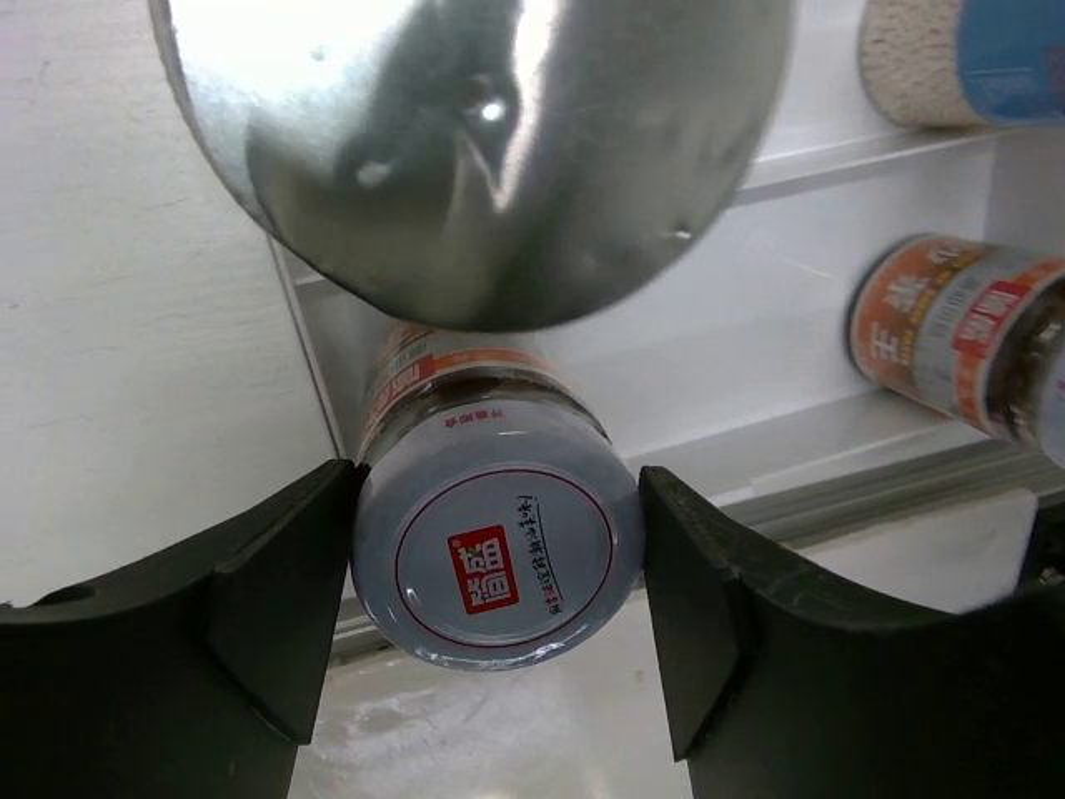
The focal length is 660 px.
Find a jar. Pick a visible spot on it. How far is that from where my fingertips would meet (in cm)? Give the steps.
Where the fingertips would meet: pixel (496, 479), depth: about 14.9 cm
Jar: pixel (496, 553), depth: about 12.8 cm
Forward = object depth - fingertip depth = 12.8 - 14.9 = -2.1 cm
Right of the fingertips: about 0.1 cm
Down from the fingertips: about 1.2 cm
Distance = sqrt(forward^2 + right^2 + down^2) = sqrt((-2.1)^2 + 0.1^2 + 1.2^2) = 2.4 cm
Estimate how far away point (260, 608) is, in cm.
9.4
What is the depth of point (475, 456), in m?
0.122
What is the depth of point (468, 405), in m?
0.132
